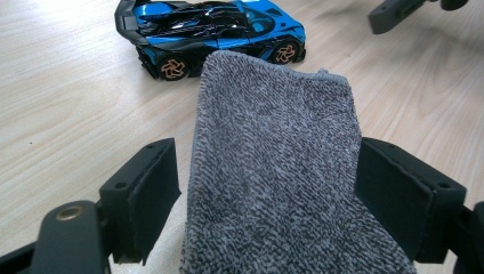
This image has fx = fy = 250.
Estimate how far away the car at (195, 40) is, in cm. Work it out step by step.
Physical size ≈ 13.1 cm
Endpoints: (129, 40), (304, 40)
Size in the image = 304 − 129 = 175 px
Distance = focal length × physical size ÷ size in the image = 250 × 13.1 ÷ 175 = 18.7 cm
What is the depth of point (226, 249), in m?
0.10
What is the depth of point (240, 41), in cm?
18.5
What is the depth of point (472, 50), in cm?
26.5
